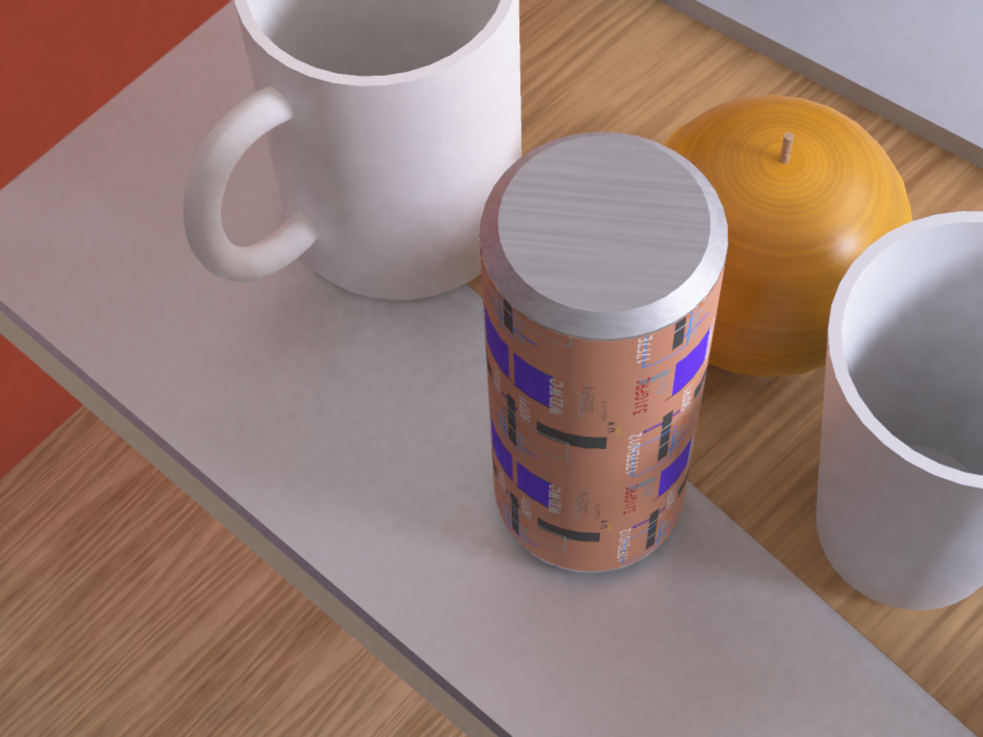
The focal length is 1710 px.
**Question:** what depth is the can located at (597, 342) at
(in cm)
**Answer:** 35.4 cm.

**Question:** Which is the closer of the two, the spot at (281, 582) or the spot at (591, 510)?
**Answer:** The spot at (591, 510).

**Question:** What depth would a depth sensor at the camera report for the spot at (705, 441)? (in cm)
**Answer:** 48.6 cm.

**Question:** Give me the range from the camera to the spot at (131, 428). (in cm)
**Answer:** 50.3 cm.

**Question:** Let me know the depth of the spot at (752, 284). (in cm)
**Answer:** 44.1 cm.

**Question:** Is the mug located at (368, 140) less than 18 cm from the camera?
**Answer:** Nope.

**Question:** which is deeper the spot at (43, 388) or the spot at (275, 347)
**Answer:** The spot at (43, 388).

